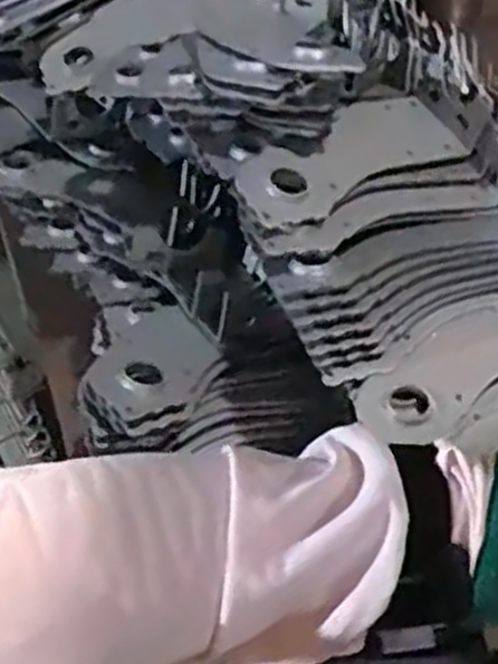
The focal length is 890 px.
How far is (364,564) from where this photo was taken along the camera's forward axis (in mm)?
314

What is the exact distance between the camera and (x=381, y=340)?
0.501 metres

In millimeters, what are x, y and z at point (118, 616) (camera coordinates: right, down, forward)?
(-42, 92, 302)

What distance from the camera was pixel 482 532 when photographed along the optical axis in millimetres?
316

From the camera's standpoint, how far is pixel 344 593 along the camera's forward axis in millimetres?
319

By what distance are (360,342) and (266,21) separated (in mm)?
253

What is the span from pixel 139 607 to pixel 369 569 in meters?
0.079

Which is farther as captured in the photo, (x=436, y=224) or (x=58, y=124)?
(x=58, y=124)

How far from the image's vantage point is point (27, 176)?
0.652 m

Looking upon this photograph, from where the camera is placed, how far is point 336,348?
491 millimetres

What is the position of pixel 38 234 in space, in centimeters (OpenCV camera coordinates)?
(-15.6, -7.3, 66.6)

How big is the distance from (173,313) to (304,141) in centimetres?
14.0

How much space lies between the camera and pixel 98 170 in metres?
0.669

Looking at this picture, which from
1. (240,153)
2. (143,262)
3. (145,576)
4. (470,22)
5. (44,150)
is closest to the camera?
(145,576)

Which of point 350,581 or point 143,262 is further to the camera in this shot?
point 143,262

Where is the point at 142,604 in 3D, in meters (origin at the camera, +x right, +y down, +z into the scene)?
(-0.035, 0.088, 0.301)

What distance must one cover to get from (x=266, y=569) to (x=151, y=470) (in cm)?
5.3

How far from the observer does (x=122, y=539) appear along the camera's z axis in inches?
11.76

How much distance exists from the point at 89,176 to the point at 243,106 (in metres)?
0.207

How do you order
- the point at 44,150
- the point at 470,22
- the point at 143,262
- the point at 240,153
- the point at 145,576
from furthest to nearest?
the point at 470,22 → the point at 44,150 → the point at 143,262 → the point at 240,153 → the point at 145,576

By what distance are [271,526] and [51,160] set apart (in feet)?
1.423

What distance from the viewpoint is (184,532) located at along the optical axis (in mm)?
301
